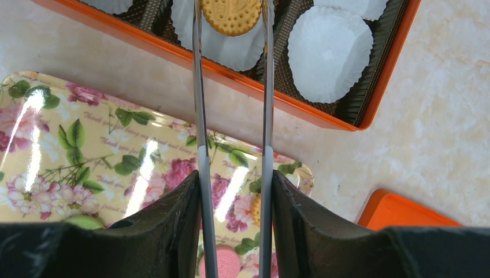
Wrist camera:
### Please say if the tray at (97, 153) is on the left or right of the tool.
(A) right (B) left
(B)

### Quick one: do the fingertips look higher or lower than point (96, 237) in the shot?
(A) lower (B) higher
(B)

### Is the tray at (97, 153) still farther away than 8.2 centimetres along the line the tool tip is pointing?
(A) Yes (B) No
(B)

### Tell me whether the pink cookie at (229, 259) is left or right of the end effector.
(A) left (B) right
(A)

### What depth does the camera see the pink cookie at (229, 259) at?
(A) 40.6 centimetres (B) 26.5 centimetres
(B)

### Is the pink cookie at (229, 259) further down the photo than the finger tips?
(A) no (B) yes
(B)

